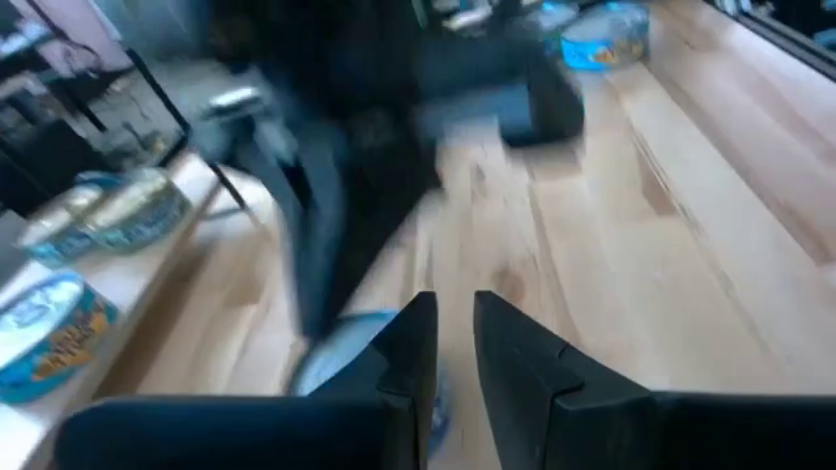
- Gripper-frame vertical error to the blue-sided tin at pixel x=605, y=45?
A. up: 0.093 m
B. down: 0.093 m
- A
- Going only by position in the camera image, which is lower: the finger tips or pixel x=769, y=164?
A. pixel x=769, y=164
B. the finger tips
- B
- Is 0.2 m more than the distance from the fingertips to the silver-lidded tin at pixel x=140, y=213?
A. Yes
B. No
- B
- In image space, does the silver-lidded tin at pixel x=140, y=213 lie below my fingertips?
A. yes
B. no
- B
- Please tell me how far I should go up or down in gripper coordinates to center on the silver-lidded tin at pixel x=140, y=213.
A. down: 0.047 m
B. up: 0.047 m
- A
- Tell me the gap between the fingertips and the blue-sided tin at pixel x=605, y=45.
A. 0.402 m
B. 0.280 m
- A
